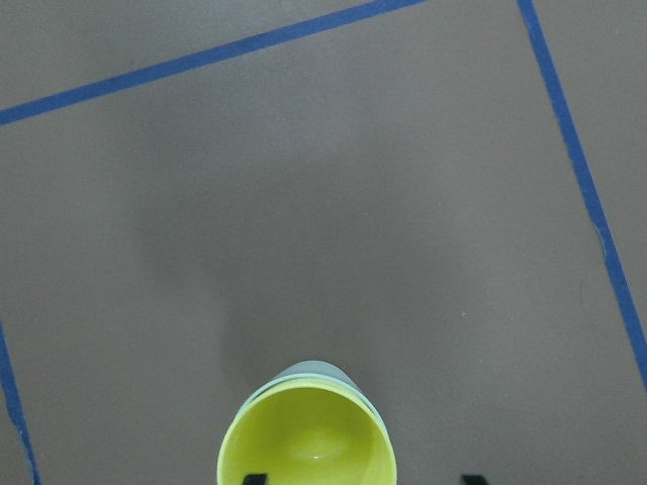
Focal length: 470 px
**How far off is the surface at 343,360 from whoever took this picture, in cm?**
Approx. 30.6 cm

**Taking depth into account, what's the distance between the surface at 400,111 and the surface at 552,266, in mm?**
Approx. 144 mm

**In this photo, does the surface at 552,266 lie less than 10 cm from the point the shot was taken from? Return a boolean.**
False

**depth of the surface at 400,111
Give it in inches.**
Approx. 12.4 in

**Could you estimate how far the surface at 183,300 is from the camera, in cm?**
Approx. 30.9 cm

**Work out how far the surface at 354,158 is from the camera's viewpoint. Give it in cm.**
Approx. 31.4 cm

